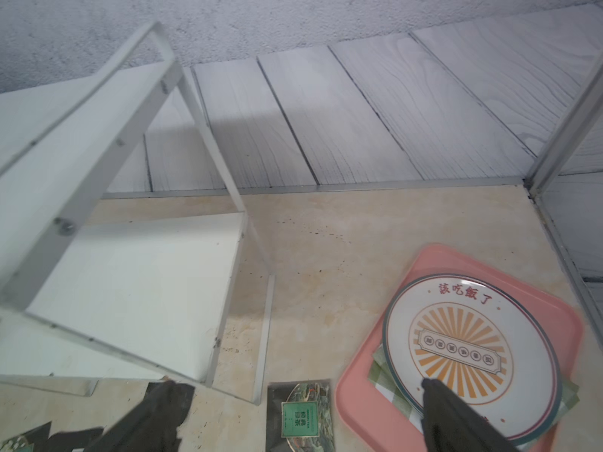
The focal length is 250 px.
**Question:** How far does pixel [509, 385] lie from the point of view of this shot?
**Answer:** 28.5 cm.

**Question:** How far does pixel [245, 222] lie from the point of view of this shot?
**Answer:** 33.2 cm.

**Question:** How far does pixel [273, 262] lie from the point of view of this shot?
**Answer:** 48.2 cm.

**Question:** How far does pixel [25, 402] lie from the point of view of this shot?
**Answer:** 40.7 cm.

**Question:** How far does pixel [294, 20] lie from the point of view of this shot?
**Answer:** 40.8 cm.

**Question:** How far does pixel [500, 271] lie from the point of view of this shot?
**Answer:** 38.8 cm.

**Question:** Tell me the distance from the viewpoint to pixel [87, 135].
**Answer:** 15.8 cm.

